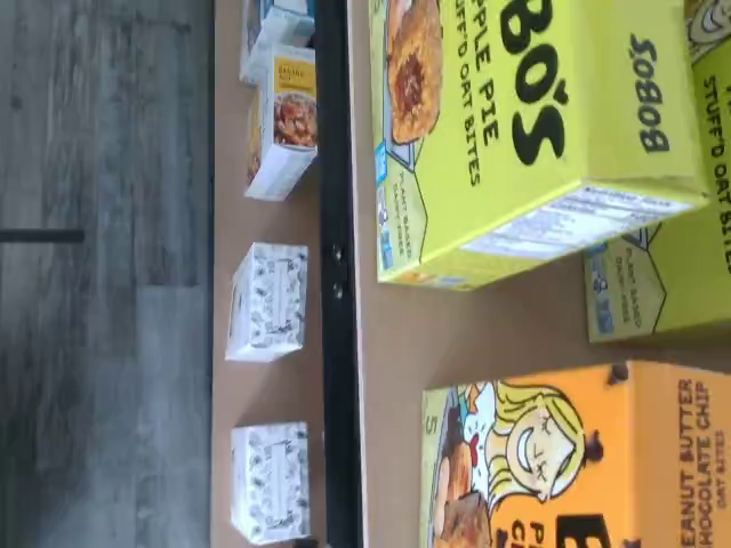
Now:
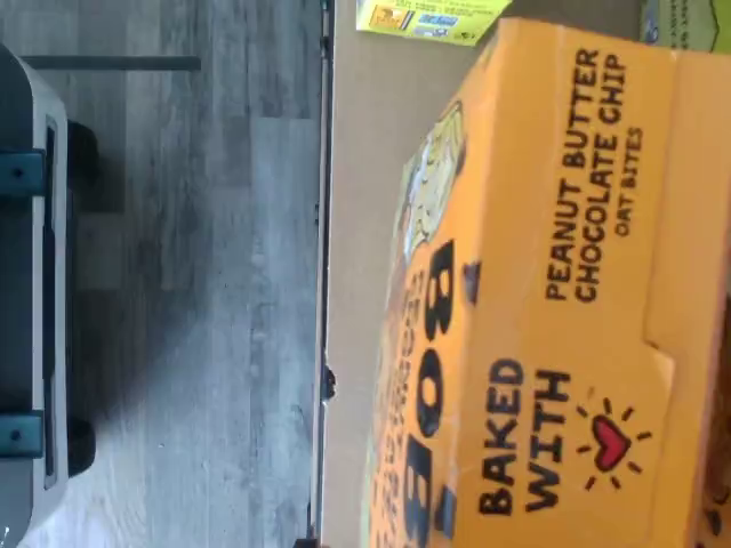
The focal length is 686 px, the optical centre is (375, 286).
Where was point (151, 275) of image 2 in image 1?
[24, 456]
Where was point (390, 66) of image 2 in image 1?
[405, 309]
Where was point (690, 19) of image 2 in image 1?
[632, 279]
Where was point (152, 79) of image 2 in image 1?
[31, 251]
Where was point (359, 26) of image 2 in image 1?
[381, 279]
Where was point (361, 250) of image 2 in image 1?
[394, 467]
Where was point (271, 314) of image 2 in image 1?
[158, 488]
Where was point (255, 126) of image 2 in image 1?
[141, 295]
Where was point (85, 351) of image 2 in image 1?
out of view
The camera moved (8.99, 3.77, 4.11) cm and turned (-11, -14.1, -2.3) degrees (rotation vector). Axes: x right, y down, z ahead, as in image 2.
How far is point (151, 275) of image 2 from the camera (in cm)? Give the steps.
Match in image 1: (24, 456)
Lens distortion: small
Corrected for the turn = (24, 456) rotated by (11, 14.1, 2.3) degrees = (220, 302)
Shift in x = 220 − 151 = 69 px
Pixels from centre = 220 − 375 = -155 px
Depth = (focal length × move right − pixels from centre × move ahead) / shift = (686 × 8.99 − (-155) × 4.11) / 69 = (6167.14 − (-637.05)) / 69 = 6804.19 / 69 = 98.6 cm
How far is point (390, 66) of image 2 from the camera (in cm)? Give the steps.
Match in image 1: (405, 309)
Lens distortion: small
Corrected for the turn = (405, 309) rotated by (11, 14.1, 2.3) degrees = (583, 179)
Shift in x = 583 − 390 = 193 px
Pixels from centre = 583 − 375 = 208 px
Depth = (focal length × move right − pixels from centre × move ahead) / shift = (686 × 8.99 − 208 × 4.11) / 193 = (6167.14 − 854.88) / 193 = 5312.26 / 193 = 27.5 cm
